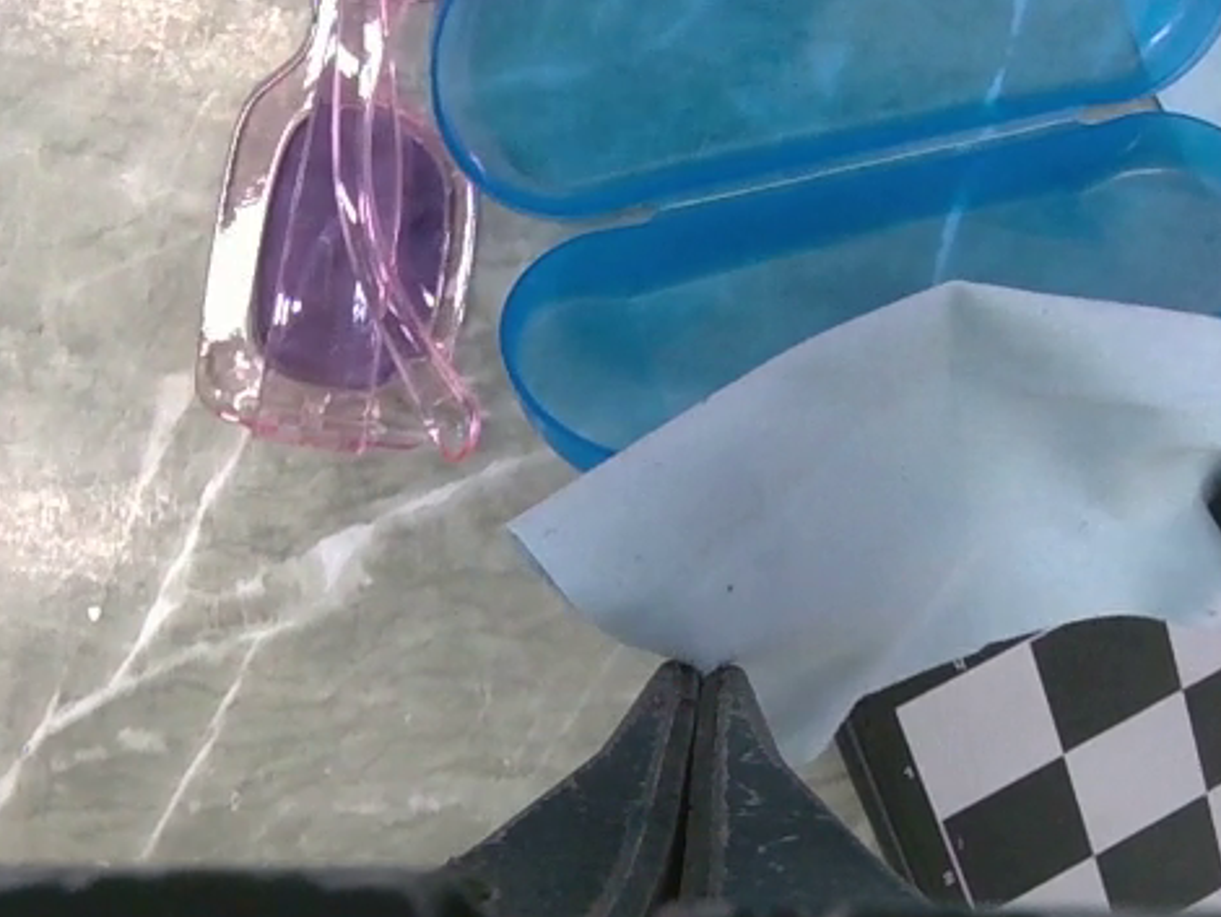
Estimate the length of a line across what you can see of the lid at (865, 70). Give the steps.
True span ≈ 15.7 cm
Edges: (435, 70), (1185, 70)
Span in the image = 1185 − 435 = 750 px
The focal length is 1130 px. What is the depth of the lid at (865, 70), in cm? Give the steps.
Depth = focal length × true span / span in the image = 1130 × 15.7 / 750 = 23.7 cm
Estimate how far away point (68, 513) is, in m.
0.212
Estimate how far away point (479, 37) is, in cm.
20.5
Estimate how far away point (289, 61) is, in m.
0.197
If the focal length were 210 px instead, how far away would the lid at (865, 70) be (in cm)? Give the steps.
Depth = focal length × true span / span in the image = 210 × 15.7 / 750 = 4.4 cm
